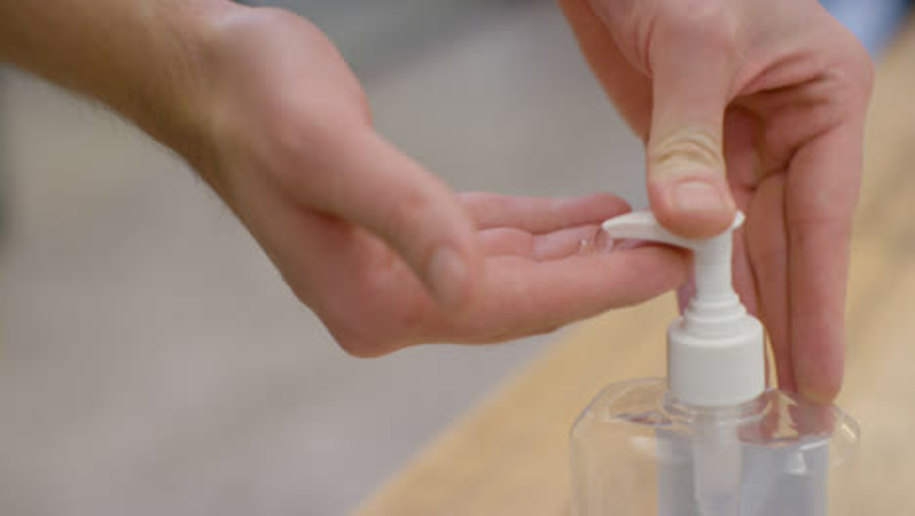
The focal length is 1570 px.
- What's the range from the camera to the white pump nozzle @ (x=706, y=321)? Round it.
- 45 cm
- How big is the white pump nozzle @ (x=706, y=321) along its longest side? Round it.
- 6 cm
